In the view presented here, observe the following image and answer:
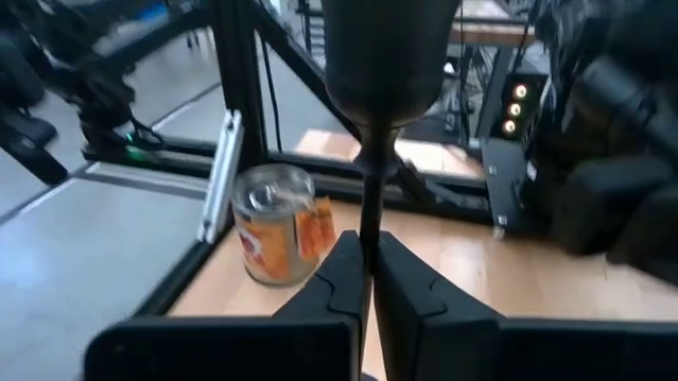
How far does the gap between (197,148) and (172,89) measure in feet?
9.421

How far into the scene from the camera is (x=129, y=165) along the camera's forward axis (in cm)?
49.9

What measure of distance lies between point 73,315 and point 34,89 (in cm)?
121.3

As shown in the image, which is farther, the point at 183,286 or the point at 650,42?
the point at 183,286

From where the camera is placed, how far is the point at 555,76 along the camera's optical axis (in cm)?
28.1

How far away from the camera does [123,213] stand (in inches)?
64.83

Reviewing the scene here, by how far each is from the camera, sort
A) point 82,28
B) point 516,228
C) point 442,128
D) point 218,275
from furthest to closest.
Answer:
1. point 442,128
2. point 82,28
3. point 516,228
4. point 218,275

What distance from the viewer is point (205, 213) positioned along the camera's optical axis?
15.12 inches

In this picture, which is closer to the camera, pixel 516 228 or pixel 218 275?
pixel 218 275

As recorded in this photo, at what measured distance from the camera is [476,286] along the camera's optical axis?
0.332 m

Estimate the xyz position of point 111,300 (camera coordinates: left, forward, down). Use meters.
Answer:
(0.826, 1.239, 0.401)

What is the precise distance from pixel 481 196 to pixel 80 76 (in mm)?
518

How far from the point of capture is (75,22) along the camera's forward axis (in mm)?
404

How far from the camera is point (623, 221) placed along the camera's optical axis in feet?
0.563

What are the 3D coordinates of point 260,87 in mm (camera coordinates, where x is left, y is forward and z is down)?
(90, 393, -118)

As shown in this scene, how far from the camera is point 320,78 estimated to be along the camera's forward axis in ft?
1.177

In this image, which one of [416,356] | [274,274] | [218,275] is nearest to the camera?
[416,356]

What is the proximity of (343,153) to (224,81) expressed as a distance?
21.4 centimetres

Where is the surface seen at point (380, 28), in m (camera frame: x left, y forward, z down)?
(-0.009, 0.071, -0.034)

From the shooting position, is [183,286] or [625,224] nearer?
[625,224]

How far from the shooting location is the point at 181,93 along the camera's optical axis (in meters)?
2.878

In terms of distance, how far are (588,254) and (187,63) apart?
160.95 inches

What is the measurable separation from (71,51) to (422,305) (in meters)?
0.521
